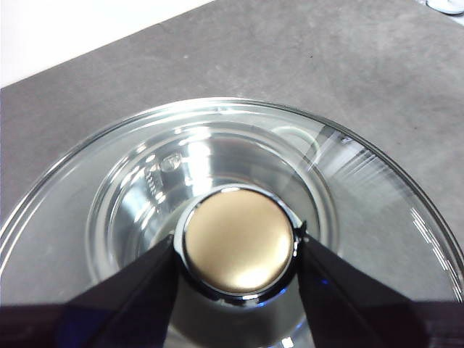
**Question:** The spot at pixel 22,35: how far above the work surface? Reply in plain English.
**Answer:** It's 9.0 centimeters up.

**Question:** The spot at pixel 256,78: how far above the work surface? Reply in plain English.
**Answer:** Its height is 0.0 centimeters.

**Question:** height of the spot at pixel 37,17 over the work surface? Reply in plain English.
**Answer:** It's 10.9 centimeters up.

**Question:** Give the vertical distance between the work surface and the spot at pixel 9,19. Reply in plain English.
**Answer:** Its height is 12.2 centimeters.

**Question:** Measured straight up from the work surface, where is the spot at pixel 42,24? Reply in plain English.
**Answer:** Its height is 9.5 centimeters.

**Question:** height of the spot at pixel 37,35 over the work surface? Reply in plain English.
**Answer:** It's 8.0 centimeters up.

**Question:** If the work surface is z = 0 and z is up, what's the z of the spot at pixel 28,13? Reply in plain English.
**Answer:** Its height is 12.0 centimeters.

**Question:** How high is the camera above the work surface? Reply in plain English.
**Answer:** The camera is at 42.8 centimeters.

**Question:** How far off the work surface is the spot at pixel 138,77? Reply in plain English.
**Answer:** Its height is 0.0 centimeters.

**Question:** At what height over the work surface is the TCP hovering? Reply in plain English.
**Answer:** The drop is 30.3 centimeters.

